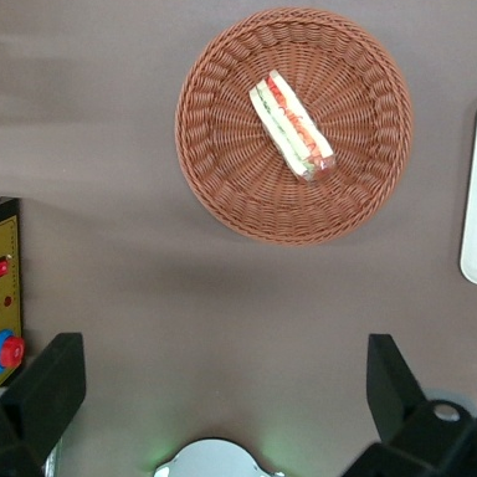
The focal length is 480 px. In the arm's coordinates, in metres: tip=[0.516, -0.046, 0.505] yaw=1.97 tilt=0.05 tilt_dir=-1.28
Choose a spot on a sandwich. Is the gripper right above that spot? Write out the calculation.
Sandwich: at (292, 127)
Going straight down, the gripper lands at: (273, 166)
Gap right in the picture: about 0.025 m
Gap up in the picture: about 0.056 m
Picture right, in the arm's axes = (cos(yaw), sin(yaw)) = (cos(1.97), sin(1.97)) = (-0.389, 0.921)
Picture up, in the arm's axes = (-sin(yaw), cos(yaw)) = (-0.921, -0.389)
Move = gap right * picture right + gap up * picture up = 0.025 * (-0.389, 0.921) + 0.056 * (-0.921, -0.389) = (-0.061, 0.001) m
Target = tip + move = (0.516, -0.046) + (-0.061, 0.001) = (0.455, -0.045) m
Length of the move = sqrt((-0.061)^2 + 0.001^2) = 0.061 m
Lined up (within 0.02 m)? 0.061 >= 0.02, so no
